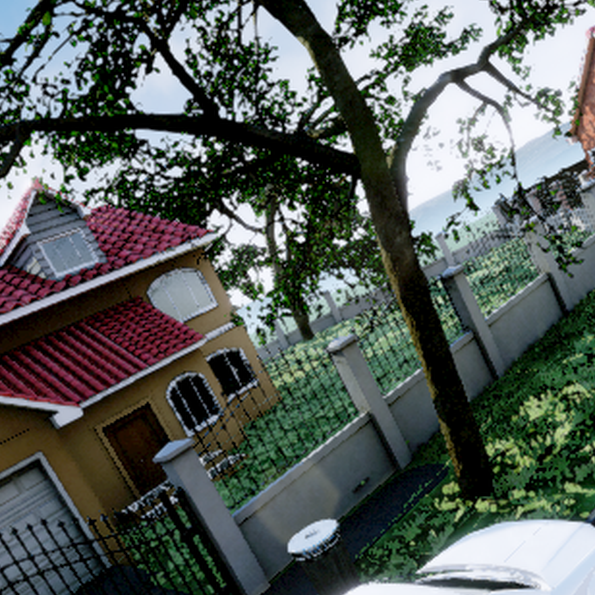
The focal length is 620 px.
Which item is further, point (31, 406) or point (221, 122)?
point (31, 406)

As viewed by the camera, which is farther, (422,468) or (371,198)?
(422,468)

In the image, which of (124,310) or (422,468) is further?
(124,310)

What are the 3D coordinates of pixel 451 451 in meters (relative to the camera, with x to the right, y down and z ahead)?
(2.13, 2.14, 8.24)

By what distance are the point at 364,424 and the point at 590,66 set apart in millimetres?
22331

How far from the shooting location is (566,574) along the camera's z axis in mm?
4422

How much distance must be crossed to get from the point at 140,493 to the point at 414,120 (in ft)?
38.5

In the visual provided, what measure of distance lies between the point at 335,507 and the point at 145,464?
8.28 meters

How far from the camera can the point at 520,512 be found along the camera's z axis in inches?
281

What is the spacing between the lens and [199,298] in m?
21.4

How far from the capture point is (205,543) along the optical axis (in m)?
8.24

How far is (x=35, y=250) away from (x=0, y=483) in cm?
924

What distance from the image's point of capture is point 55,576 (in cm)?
1082

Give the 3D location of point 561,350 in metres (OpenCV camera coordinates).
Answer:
(5.54, 1.16, 12.73)

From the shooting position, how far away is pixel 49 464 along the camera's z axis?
11306mm

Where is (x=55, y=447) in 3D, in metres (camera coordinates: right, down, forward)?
(-4.54, 2.86, 11.46)

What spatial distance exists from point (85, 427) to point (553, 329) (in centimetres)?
1187

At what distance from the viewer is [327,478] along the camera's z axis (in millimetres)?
9756

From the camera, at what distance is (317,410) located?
1791 cm

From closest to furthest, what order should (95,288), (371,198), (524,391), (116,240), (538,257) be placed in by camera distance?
1. (371,198)
2. (524,391)
3. (538,257)
4. (95,288)
5. (116,240)

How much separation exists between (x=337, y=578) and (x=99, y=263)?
14810mm

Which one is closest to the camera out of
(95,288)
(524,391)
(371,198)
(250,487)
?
(371,198)

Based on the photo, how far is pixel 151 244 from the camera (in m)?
20.8
